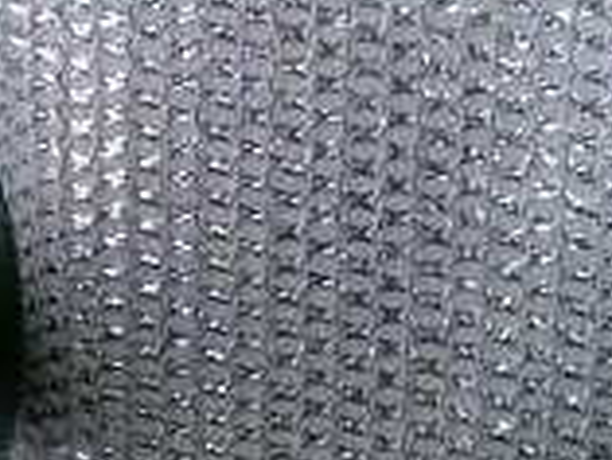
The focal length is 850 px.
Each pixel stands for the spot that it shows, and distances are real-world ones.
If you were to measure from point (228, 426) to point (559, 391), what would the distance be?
3.1 centimetres

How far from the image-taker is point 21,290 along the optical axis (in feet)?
0.262

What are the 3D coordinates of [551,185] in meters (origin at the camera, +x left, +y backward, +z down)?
(-0.022, -0.078, -0.004)

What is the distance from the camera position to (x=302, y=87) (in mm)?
75

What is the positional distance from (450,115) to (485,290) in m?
0.016

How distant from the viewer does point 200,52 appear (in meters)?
0.074

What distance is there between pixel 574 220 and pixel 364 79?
0.023 metres

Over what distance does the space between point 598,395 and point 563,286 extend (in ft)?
0.037

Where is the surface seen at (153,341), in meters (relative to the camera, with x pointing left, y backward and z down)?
(0.014, -0.079, 0.010)

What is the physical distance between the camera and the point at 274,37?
7.4 centimetres

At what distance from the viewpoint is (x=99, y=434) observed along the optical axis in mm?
81

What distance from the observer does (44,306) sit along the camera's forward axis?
0.261 ft

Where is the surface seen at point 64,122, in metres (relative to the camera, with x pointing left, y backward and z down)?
(0.022, -0.075, -0.010)

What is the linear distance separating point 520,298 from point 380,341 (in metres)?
0.013

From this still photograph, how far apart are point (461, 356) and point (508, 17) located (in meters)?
0.031

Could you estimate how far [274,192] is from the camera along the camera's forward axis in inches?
3.02

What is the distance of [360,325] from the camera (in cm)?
8.0

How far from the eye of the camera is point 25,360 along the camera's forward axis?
8.1 centimetres
